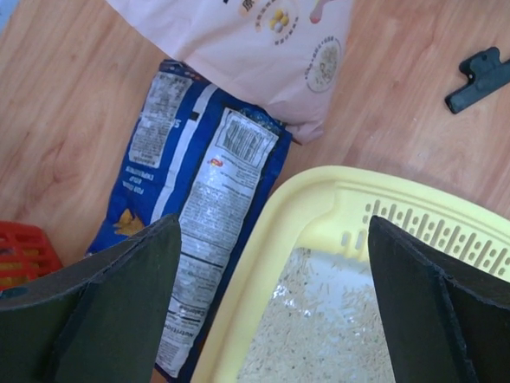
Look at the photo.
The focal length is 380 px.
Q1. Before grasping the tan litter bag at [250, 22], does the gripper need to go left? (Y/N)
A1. Y

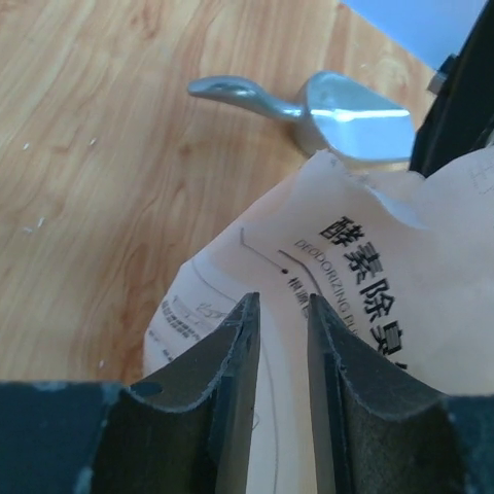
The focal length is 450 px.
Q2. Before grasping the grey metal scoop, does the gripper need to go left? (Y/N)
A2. N

